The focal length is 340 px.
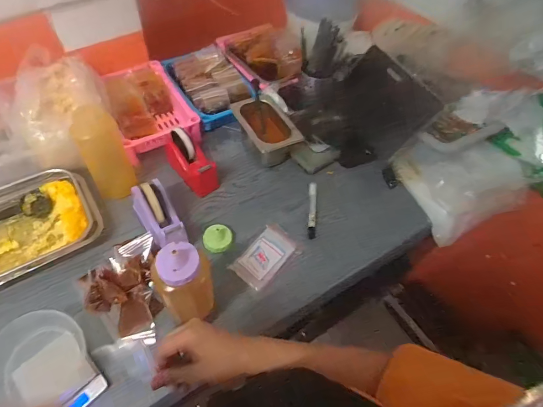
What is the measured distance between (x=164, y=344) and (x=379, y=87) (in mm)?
720

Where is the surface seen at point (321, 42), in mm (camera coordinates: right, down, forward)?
(119, -391, 828)

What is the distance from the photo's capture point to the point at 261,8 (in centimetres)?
104.6

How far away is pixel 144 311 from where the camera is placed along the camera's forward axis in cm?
60.2

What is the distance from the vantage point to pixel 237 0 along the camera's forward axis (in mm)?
1022

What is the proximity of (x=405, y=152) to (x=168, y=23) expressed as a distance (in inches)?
31.61

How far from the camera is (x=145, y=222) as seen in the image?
0.676 m

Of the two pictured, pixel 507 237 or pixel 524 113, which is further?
pixel 507 237

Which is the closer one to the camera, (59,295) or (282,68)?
(59,295)

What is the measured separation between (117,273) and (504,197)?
2.977 feet

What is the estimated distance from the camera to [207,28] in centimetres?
106.1

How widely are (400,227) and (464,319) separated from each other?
263mm

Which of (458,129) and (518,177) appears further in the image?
(518,177)

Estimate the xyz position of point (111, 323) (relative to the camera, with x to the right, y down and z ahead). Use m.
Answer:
(-0.296, 0.222, 0.598)

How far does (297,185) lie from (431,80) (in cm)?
46.4

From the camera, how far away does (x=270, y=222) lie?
2.454 feet

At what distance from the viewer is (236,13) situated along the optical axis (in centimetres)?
104.1

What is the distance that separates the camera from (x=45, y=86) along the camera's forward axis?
0.754 meters

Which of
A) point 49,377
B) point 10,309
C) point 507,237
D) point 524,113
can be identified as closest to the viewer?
point 49,377

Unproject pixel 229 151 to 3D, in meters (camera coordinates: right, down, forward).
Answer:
(-0.108, -0.132, 0.842)

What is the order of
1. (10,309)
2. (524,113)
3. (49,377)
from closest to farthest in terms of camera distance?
(49,377), (10,309), (524,113)

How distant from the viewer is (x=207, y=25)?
1.057m

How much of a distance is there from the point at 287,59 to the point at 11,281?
0.855 metres
